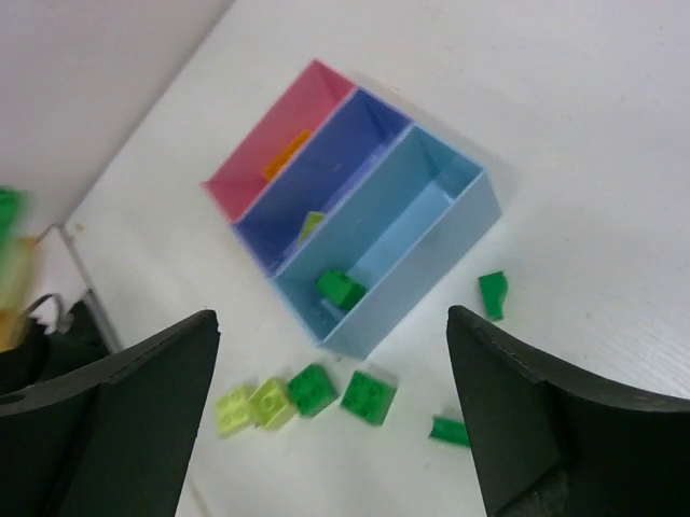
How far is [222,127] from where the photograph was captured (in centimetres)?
56.5

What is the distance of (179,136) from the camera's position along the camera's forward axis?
60.8 centimetres

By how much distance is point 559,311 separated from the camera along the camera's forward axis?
0.296 meters

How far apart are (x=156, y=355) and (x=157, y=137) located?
62.2 cm

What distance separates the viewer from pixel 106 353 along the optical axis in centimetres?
50.6

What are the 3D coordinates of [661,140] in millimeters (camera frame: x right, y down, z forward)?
(226, -87, 303)

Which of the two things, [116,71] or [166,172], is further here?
[116,71]

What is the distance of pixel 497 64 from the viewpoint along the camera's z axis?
1.284ft

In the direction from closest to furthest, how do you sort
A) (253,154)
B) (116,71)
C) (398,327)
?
1. (398,327)
2. (253,154)
3. (116,71)

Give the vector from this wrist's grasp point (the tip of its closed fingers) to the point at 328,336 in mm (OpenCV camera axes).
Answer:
(-8, 33, 148)

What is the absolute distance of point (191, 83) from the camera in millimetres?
645

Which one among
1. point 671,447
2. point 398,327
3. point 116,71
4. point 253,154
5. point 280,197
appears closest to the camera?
point 671,447

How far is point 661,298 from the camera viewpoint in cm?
27.1

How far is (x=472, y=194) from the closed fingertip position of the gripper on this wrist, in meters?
0.180

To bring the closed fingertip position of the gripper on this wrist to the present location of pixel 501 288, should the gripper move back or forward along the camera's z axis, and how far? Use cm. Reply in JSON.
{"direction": "forward", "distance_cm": 15.7}

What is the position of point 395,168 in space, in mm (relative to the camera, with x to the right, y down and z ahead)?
(38, -74, 339)

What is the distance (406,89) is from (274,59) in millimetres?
224

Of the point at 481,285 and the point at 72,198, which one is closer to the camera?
the point at 481,285

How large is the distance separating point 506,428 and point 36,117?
0.736 m

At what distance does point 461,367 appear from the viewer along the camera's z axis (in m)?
0.131

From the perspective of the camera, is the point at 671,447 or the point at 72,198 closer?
the point at 671,447

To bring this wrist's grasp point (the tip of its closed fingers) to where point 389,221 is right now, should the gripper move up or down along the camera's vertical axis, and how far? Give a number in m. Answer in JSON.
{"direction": "up", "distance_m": 0.055}

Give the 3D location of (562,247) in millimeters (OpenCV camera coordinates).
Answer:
(157, -11, 310)

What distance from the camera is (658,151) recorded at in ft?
0.988

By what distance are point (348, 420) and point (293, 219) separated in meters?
0.192

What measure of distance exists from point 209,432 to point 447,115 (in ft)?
1.233

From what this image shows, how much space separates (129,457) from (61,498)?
0.020m
